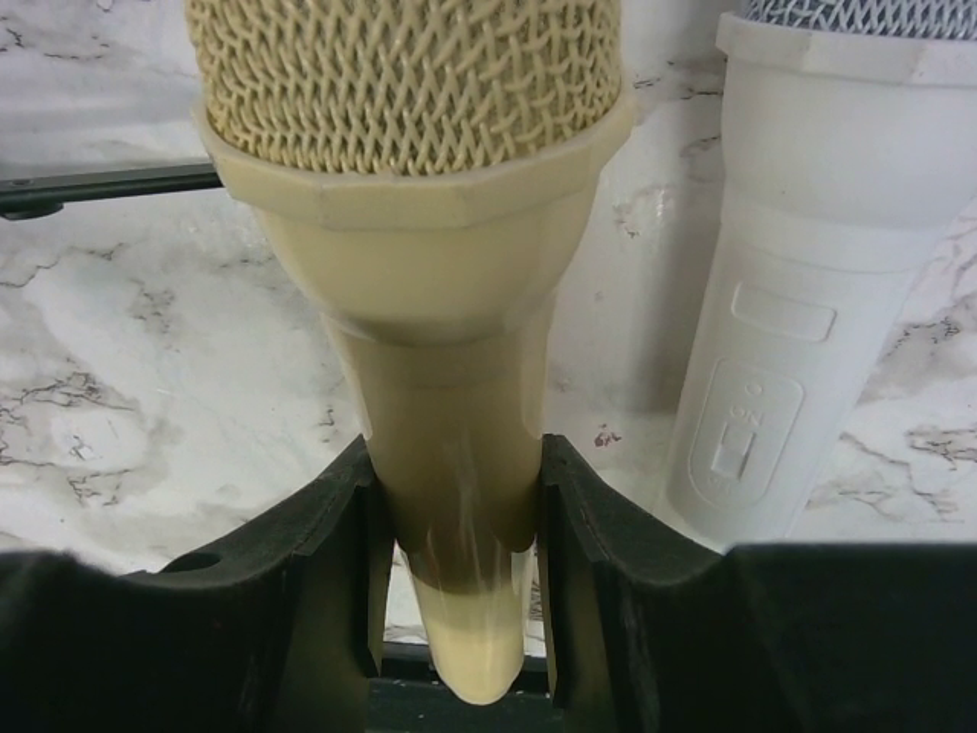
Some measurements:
Tell me the sideways offset of the white microphone seen at [794, 351] relative to the end effector. Use cm. Round it. Spell it out. right by six centimetres
how far r the fingers from the cream microphone seen at [443, 304]
Use cm. Round it. Spell it out. eight centimetres
Work out how far the white microphone seen at [794, 351] is from the camera's viewpoint. Use cm. Round it. Spell it out. eleven centimetres
